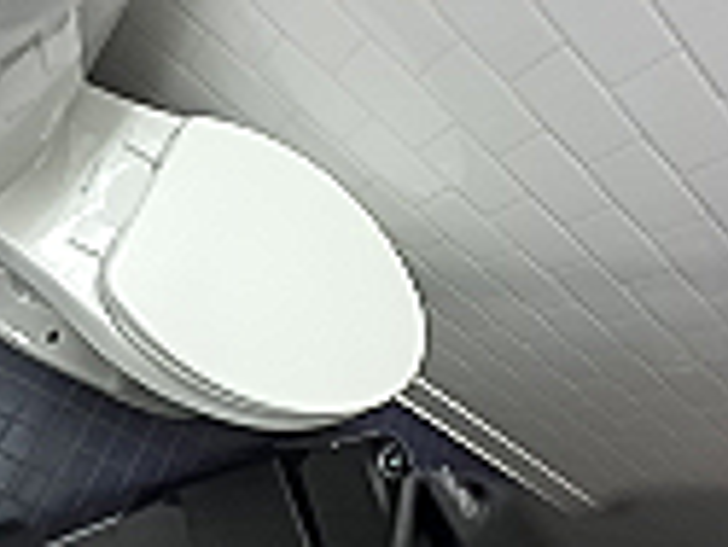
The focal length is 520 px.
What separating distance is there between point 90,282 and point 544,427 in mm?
1068

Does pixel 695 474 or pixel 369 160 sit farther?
pixel 695 474

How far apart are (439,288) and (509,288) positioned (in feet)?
0.401

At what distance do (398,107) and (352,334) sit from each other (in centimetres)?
30.4

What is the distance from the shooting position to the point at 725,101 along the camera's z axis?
1.884 feet

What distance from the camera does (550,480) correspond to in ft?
4.729

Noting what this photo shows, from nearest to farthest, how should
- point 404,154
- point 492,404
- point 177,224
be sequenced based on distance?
1. point 177,224
2. point 404,154
3. point 492,404

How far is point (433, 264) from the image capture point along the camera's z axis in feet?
2.972

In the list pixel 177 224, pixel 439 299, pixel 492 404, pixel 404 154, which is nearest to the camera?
pixel 177 224

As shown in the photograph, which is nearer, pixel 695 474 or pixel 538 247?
pixel 538 247

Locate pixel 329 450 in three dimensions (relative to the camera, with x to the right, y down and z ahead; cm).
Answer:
(-5.6, 28.4, 82.3)

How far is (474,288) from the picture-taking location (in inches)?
36.45

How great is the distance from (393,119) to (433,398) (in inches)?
30.97

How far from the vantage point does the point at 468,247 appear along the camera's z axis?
85.2 centimetres

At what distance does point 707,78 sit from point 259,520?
812 millimetres

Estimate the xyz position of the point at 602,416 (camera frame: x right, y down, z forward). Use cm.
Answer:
(50.6, 30.4, 112.5)

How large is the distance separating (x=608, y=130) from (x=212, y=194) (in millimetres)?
477

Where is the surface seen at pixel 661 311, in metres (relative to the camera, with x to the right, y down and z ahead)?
(0.464, 0.060, 0.838)

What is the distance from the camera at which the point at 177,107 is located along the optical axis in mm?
796

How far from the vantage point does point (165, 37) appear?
0.705 m

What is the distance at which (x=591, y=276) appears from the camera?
0.823 metres

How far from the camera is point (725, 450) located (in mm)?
1091
